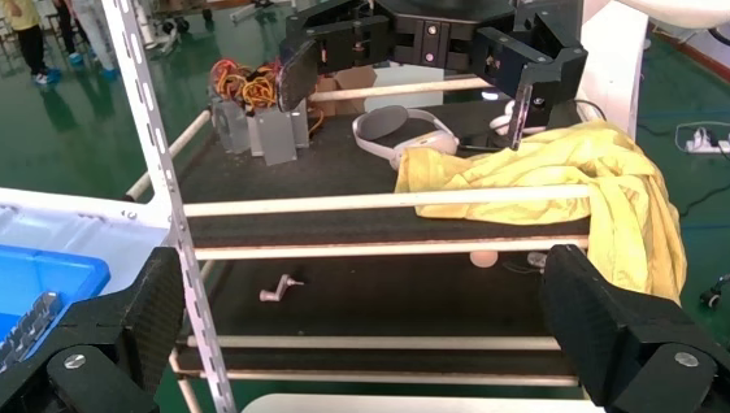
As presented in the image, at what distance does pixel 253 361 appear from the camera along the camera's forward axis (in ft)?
4.51

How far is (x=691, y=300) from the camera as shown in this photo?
2072 mm

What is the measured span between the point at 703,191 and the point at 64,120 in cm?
432.3

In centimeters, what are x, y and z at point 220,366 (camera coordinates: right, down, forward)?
(-20.8, 23.0, 78.6)

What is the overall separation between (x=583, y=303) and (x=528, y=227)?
1073 millimetres

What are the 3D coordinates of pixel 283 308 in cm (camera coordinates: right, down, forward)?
(-23.1, 28.9, 157.5)

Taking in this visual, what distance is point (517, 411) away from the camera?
0.77 m

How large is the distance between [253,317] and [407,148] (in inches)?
25.26

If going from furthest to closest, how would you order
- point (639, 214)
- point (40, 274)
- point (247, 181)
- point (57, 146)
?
point (57, 146)
point (247, 181)
point (639, 214)
point (40, 274)

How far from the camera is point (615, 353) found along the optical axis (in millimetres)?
122

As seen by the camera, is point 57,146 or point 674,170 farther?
point 57,146

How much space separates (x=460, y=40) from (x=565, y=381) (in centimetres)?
116.0

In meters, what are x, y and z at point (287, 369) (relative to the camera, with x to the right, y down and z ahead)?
(-0.191, 0.399, 1.356)

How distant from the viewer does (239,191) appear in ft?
4.55

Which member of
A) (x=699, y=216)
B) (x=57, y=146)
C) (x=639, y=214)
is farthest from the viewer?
(x=57, y=146)

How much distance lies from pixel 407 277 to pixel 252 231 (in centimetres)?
58.1

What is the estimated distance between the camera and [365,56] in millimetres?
322

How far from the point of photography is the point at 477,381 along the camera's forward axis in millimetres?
1300

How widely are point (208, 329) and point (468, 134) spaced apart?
3.246 feet

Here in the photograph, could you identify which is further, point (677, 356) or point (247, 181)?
point (247, 181)

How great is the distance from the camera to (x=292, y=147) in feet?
4.97

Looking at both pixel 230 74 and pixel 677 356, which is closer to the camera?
pixel 677 356

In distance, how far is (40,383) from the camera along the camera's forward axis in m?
0.10
